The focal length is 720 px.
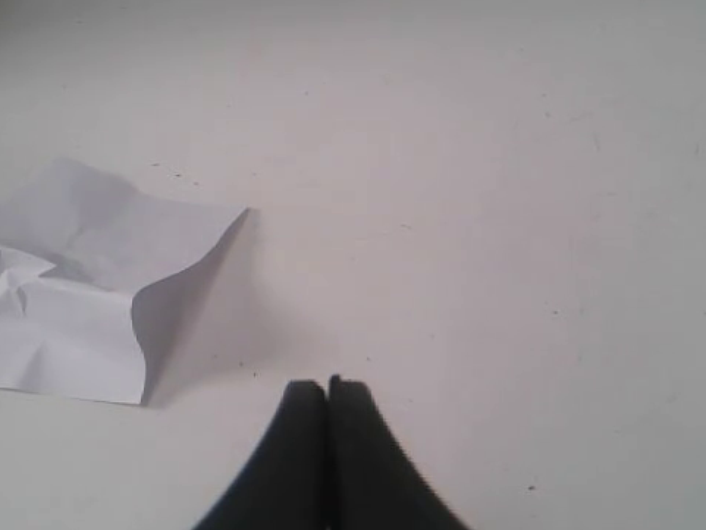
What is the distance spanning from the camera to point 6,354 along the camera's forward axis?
0.29 m

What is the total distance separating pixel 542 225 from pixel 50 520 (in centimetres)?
24.1

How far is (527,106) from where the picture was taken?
417 millimetres

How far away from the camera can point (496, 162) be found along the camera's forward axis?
38.0 centimetres

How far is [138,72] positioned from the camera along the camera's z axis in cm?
44.6

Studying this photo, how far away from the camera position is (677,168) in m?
0.38

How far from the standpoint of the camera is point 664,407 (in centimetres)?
27.5

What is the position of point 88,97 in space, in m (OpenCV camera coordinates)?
(-0.159, -0.101, 0.426)

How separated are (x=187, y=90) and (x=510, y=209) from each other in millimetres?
209

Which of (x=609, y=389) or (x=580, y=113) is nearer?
(x=609, y=389)

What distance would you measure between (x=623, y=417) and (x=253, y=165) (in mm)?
215

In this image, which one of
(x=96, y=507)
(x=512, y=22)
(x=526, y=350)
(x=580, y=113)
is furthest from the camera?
(x=512, y=22)

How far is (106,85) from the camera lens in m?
0.43

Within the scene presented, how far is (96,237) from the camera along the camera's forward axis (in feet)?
1.08

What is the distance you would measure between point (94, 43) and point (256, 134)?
6.21 inches

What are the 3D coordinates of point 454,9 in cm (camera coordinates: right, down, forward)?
(7.0, -17.6, 49.9)

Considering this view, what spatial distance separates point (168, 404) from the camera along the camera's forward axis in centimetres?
27.5

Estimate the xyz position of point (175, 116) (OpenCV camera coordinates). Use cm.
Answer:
(-10.3, -8.6, 41.2)

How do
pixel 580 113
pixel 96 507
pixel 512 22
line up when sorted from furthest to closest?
pixel 512 22 → pixel 580 113 → pixel 96 507

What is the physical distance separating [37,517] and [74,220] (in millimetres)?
141

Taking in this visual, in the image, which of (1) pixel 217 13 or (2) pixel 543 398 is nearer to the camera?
(2) pixel 543 398

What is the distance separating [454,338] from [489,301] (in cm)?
2.6
